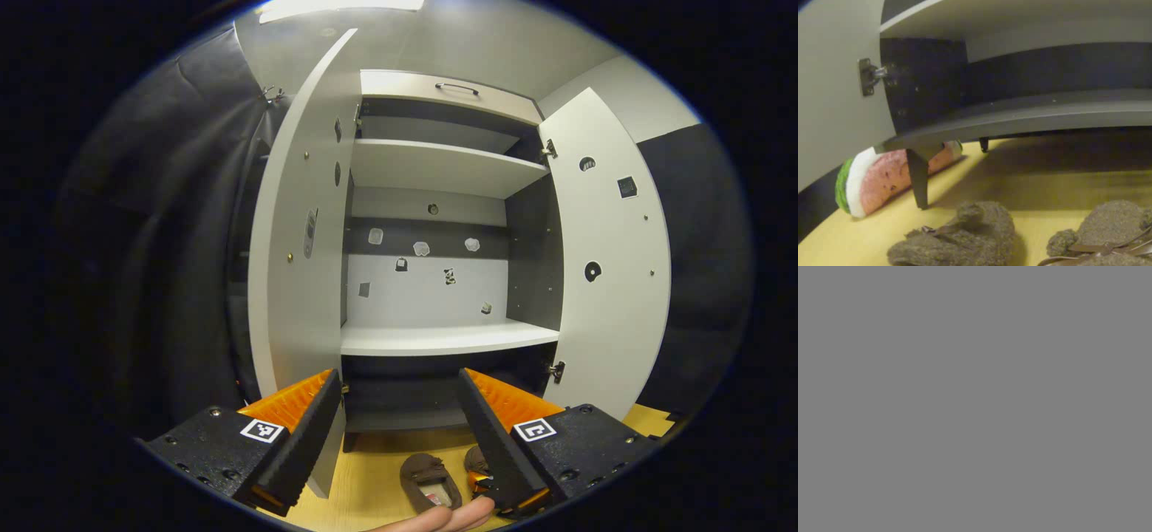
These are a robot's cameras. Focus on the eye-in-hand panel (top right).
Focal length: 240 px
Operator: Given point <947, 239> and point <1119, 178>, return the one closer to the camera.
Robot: point <947, 239>
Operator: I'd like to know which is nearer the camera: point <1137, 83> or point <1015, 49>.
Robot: point <1137, 83>
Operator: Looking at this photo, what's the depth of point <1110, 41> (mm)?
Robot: 361mm
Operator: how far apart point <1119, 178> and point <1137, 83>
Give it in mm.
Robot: 232mm
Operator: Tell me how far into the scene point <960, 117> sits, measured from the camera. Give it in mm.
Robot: 317mm
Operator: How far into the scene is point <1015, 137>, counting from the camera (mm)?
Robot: 570mm
